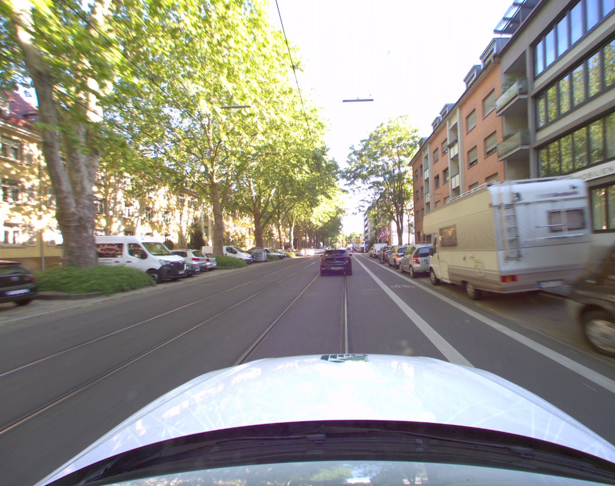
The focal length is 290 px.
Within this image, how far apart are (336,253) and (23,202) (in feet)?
76.5

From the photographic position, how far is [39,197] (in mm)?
24080

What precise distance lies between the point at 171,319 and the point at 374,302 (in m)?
4.93

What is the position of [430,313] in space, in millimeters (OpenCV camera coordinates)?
(2838, 1577, 6258)

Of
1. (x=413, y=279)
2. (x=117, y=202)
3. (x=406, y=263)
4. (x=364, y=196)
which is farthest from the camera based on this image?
(x=364, y=196)

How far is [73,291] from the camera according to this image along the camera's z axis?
447 inches

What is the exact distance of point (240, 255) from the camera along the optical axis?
28.3 metres

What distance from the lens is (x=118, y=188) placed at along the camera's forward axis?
1235 inches

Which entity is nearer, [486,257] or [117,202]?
[486,257]

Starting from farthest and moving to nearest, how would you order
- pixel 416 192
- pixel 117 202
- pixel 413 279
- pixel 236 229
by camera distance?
pixel 236 229 → pixel 416 192 → pixel 117 202 → pixel 413 279

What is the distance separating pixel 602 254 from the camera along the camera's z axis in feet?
11.5

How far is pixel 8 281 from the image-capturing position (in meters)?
9.35

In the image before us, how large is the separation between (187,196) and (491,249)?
4456cm

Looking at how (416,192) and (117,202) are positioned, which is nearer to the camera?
(117,202)

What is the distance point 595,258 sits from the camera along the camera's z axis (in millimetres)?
3433

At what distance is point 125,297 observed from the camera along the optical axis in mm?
11559

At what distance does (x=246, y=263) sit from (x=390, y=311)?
21845 mm

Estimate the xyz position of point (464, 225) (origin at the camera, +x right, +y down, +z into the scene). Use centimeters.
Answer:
(434, -49, 746)

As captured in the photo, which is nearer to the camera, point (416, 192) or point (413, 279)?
point (413, 279)

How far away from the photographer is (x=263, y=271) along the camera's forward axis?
1996 centimetres

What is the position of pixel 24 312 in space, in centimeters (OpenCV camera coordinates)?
(-761, 189, 884)

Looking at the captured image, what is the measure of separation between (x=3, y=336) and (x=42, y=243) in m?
22.2

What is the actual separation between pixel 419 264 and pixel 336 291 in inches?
221
